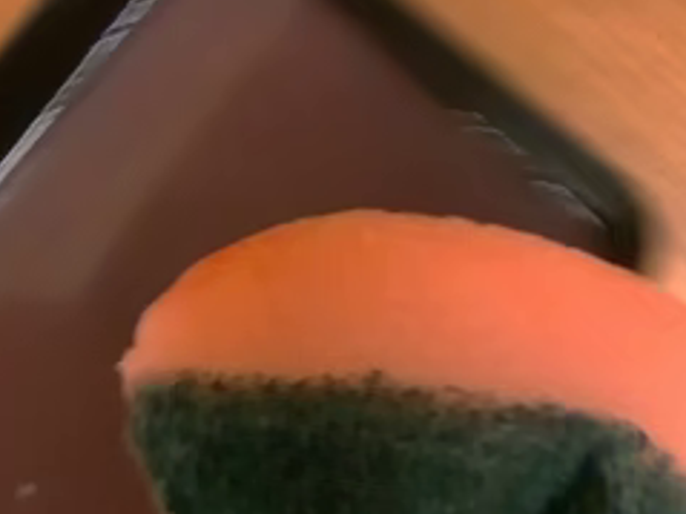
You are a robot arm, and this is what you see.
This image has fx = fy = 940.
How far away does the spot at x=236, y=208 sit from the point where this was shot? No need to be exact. It's roughly 0.31 meters from the lens.
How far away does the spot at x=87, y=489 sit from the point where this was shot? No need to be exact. It's roughly 0.30 meters from the lens.
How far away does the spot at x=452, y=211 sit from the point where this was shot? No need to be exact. It's roughly 0.30 meters from the lens.
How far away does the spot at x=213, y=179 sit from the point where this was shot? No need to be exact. It's roughly 0.31 meters from the lens.
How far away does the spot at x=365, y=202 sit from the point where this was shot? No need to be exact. It's roughly 0.31 meters from the lens.
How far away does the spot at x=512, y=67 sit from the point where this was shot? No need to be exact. It's roughly 0.31 meters from the lens.
